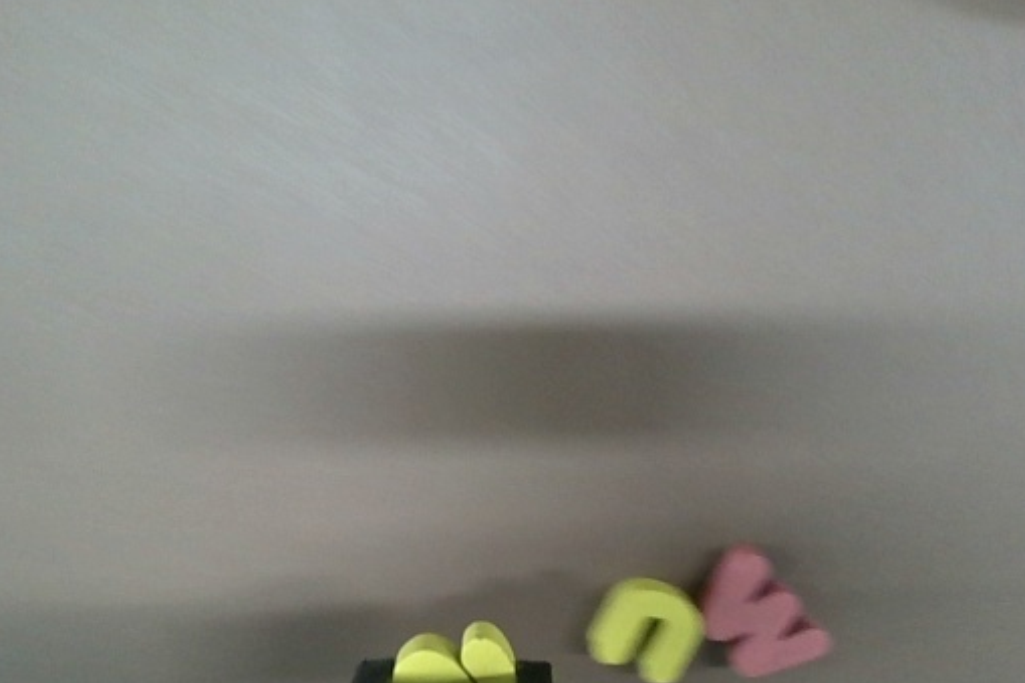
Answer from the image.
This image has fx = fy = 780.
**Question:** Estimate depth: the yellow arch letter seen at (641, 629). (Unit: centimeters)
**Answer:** 20.6

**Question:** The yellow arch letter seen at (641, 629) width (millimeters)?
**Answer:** 29

